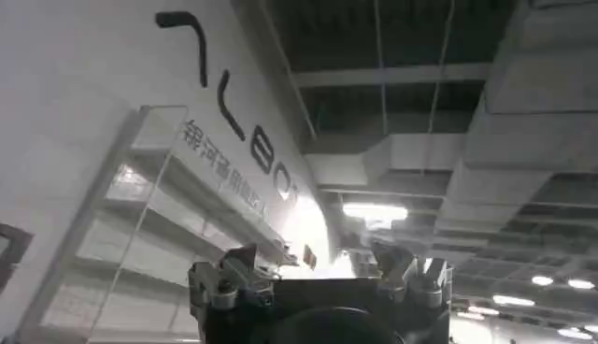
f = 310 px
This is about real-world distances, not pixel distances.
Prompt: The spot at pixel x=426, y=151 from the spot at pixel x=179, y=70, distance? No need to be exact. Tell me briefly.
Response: approx 4.2 meters

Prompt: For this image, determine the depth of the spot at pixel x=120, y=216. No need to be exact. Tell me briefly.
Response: The depth is 1.8 meters.

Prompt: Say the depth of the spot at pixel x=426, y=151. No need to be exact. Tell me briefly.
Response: 5.2 meters or so.

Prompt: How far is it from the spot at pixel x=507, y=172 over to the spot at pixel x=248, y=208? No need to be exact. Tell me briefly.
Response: Estimated: 3.7 meters.

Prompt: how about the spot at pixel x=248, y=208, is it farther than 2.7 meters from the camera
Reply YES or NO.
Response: YES.

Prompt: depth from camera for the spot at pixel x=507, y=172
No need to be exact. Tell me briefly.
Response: The camera is 4.4 meters from the spot at pixel x=507, y=172.

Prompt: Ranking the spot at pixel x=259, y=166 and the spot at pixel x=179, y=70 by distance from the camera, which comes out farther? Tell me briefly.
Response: The spot at pixel x=259, y=166 is farther.

